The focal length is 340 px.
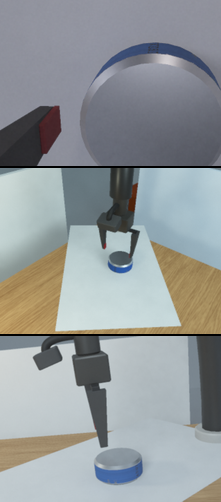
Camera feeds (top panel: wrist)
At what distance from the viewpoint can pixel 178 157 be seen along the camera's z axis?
0.192 metres

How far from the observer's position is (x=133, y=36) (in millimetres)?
208

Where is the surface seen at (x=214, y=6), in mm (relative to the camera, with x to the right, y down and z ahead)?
(62, -45, 194)

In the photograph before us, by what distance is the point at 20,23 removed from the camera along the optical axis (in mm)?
216

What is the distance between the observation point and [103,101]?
0.187 meters

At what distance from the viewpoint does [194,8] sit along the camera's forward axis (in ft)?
0.644

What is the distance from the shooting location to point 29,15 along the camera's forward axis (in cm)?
21.3

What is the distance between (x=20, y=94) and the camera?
23.2cm

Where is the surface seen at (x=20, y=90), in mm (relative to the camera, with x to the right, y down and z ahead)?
(-58, 4, 231)

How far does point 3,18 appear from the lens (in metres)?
0.216

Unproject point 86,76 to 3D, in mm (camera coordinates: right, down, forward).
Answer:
(-15, -4, 221)

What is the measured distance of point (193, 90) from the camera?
17.7 cm
